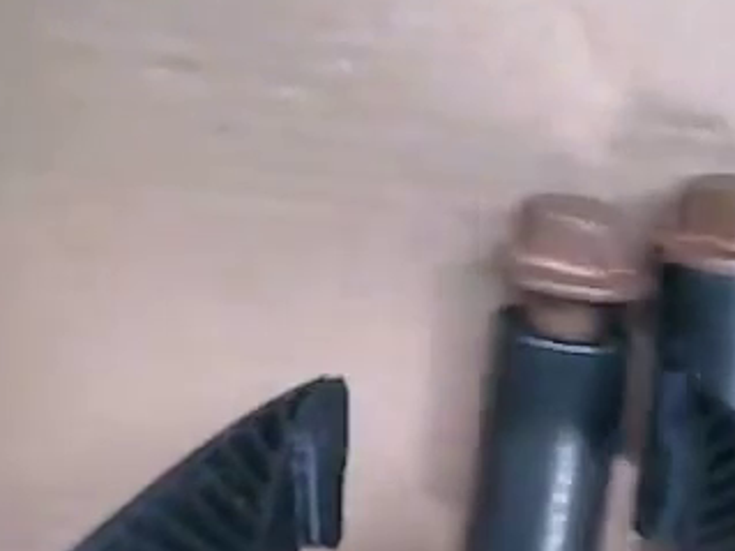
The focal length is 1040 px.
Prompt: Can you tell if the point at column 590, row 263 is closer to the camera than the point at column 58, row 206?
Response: yep

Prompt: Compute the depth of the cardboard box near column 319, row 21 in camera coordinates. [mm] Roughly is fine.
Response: From the lens, the cardboard box near column 319, row 21 is about 143 mm away.

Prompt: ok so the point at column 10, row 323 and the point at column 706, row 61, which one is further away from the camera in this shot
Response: Ranking the point at column 10, row 323 and the point at column 706, row 61 by depth, the farther comes out as the point at column 10, row 323.

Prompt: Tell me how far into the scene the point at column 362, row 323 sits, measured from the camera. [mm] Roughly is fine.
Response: The depth of the point at column 362, row 323 is 152 mm.

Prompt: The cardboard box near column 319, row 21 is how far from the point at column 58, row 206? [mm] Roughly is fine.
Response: The estimated distance from the cardboard box near column 319, row 21 to the point at column 58, row 206 is 47 mm.

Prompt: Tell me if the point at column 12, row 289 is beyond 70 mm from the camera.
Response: yep

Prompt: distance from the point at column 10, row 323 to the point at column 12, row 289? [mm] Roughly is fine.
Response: The distance separating the point at column 10, row 323 and the point at column 12, row 289 is roughly 5 mm.

